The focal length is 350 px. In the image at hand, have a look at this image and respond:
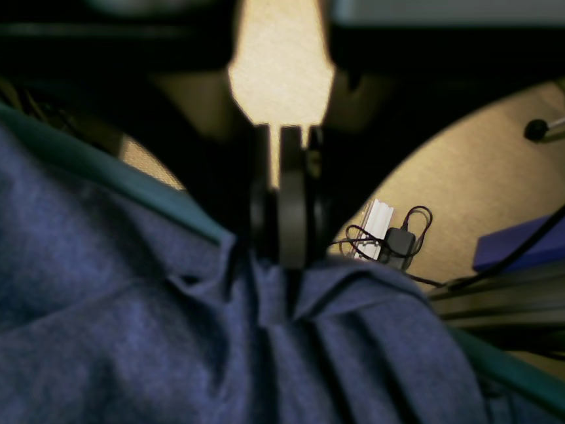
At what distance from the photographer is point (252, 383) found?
105mm

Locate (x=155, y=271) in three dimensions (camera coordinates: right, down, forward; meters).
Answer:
(-0.044, 0.021, 0.120)

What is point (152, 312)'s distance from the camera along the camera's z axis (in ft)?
0.37

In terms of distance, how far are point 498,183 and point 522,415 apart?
1036 mm

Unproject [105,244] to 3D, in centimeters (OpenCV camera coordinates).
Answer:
(-5.7, 1.1, 11.3)

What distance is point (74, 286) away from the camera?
0.11 metres

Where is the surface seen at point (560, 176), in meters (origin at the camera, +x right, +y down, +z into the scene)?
(0.830, -0.105, 1.069)

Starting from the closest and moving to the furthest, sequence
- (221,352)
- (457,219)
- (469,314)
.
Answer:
1. (221,352)
2. (469,314)
3. (457,219)

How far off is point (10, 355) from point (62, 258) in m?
0.03

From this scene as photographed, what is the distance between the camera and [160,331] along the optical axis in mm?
113

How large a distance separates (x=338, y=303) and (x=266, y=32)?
3.496 ft

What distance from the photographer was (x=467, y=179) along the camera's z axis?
98.4cm

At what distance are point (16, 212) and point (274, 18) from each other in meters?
1.10

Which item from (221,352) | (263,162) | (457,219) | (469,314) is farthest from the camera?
(457,219)

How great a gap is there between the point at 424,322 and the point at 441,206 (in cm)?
90.0

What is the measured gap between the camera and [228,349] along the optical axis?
0.11m

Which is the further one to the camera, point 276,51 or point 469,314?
point 276,51

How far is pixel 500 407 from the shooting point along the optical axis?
11.8 centimetres

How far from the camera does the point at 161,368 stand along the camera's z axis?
11.3 centimetres

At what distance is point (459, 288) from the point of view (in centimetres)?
40.6

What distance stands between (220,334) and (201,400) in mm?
20

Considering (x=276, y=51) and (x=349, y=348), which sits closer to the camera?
(x=349, y=348)

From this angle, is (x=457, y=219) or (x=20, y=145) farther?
(x=457, y=219)
